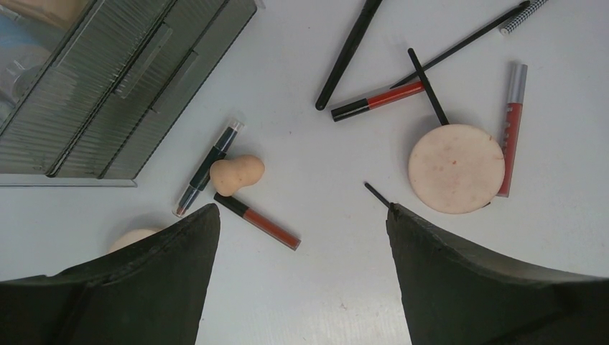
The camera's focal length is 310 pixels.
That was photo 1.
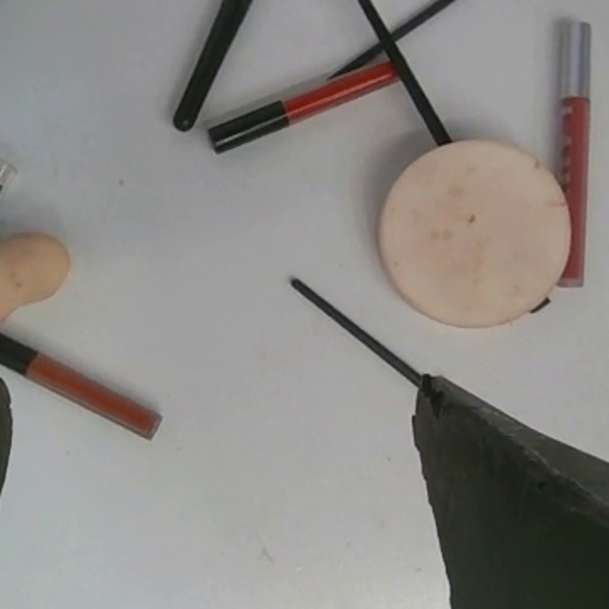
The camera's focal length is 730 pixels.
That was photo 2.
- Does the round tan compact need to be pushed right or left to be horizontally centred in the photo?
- left
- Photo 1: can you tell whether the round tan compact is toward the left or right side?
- right
